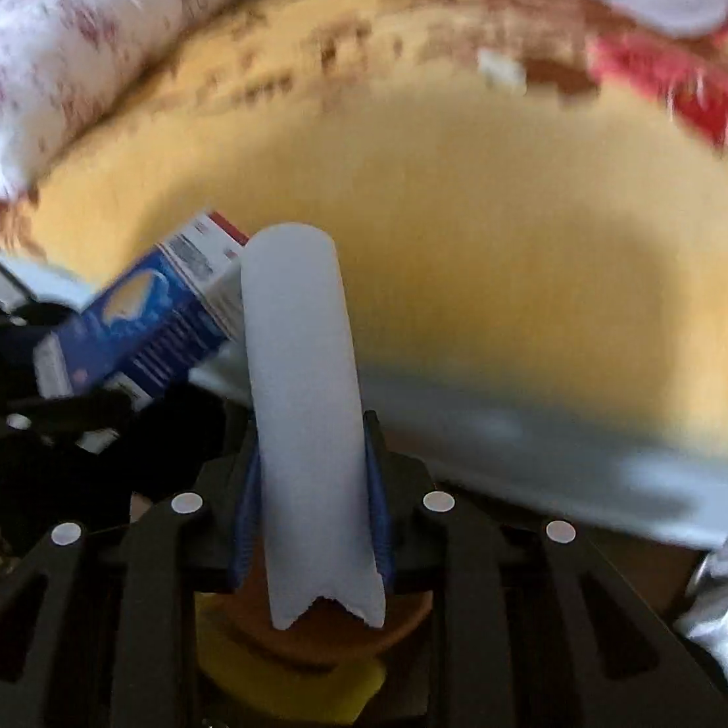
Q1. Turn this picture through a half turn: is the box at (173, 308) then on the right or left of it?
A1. Right.

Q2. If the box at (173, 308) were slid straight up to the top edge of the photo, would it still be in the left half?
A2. Yes.

